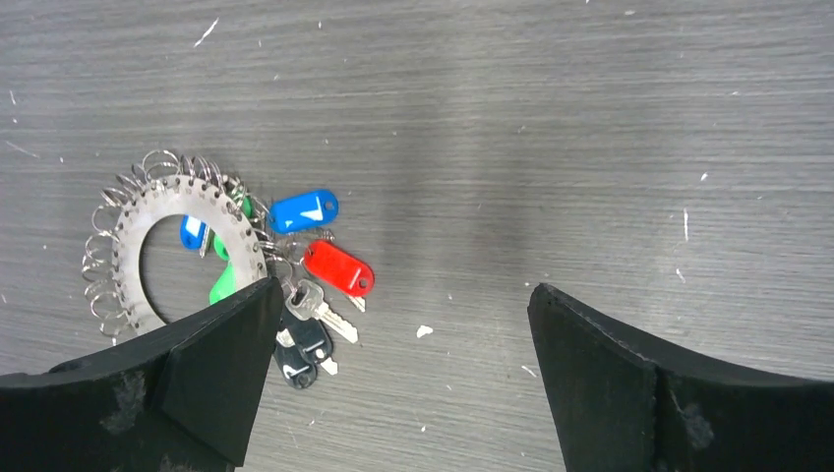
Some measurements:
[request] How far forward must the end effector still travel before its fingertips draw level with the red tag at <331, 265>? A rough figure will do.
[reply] roughly 0.08 m
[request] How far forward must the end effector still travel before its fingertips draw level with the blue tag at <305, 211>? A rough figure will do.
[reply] roughly 0.10 m
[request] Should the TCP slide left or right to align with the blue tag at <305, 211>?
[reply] left
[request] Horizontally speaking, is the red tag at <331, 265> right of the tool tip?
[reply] no
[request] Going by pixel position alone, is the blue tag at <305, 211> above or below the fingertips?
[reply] above
